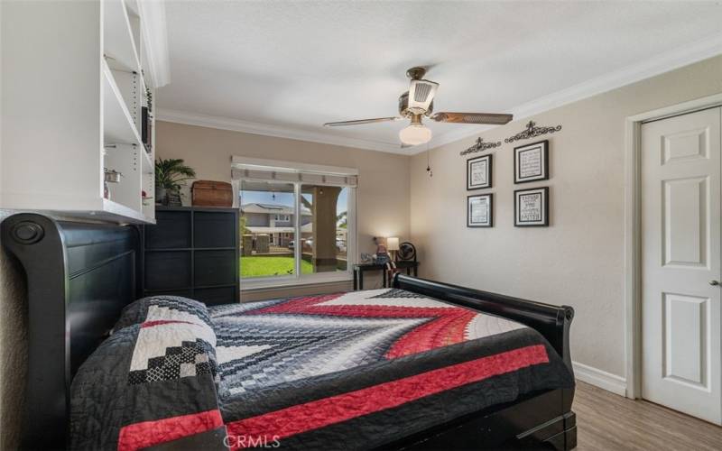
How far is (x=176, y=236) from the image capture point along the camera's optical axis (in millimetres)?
2916

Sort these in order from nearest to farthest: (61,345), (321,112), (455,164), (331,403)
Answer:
(61,345) → (331,403) → (321,112) → (455,164)

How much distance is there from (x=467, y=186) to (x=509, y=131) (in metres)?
0.77

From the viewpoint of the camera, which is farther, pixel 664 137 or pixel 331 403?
pixel 664 137

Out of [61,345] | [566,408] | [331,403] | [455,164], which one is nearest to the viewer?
[61,345]

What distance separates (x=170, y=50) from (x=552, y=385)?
3.11 m

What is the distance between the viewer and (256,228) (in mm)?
4059

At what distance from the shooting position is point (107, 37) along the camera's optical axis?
52.7 inches

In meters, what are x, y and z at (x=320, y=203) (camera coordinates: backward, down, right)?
(-4.48, -0.30, -0.54)

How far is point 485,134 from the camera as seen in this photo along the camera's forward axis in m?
3.81

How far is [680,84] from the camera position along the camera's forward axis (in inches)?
92.4

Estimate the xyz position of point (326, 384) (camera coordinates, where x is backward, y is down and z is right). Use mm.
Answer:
(-1233, 595, -130)

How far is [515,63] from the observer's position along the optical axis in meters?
2.46

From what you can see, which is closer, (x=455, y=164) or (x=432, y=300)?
(x=432, y=300)

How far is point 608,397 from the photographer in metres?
2.61

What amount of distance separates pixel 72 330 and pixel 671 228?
3474 mm

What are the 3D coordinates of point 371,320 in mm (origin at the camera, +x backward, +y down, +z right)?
(-2023, 583, 64)

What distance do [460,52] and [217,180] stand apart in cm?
278

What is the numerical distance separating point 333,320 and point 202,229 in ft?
5.68

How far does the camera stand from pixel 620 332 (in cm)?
266

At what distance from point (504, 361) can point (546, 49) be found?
2060 mm

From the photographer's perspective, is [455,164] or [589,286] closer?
[589,286]

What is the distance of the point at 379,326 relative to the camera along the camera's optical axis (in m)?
1.89
